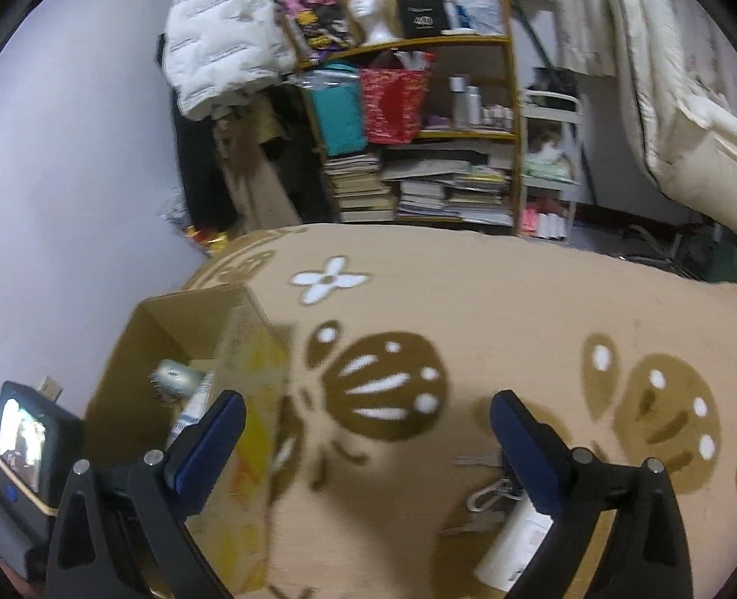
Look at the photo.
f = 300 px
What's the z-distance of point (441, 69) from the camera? 0.835 metres
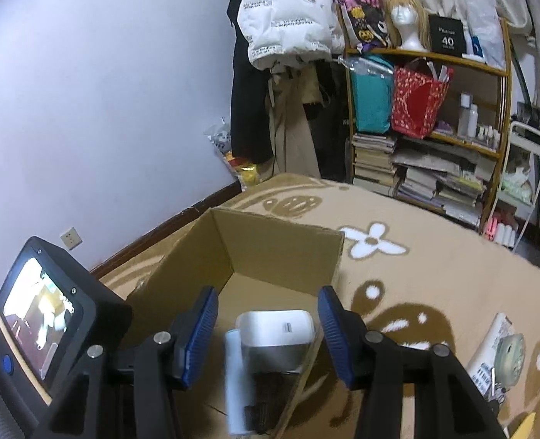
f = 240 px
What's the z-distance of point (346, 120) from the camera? 1.051 metres
